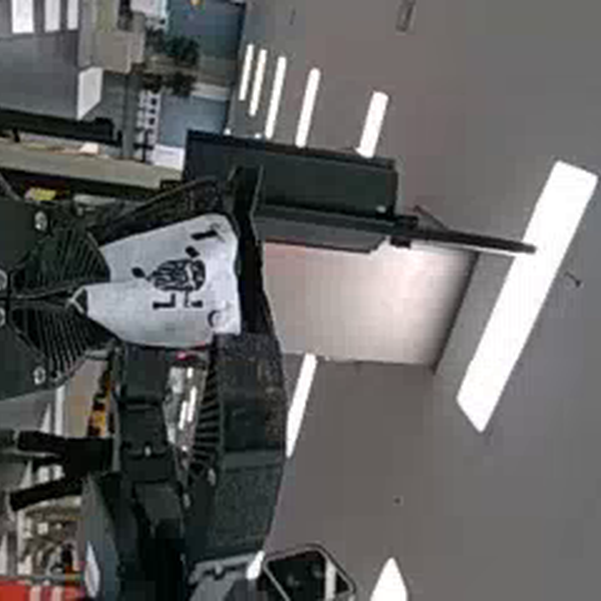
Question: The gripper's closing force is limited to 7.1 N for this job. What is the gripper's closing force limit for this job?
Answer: The closing force limit is 7.1 N.

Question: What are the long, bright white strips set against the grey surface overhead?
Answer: They are ceiling lights.

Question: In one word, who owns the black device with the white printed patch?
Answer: Unknown

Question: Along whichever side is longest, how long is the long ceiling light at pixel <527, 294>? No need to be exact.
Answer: 1.2 m, roughly.

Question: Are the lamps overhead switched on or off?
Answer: Switched on

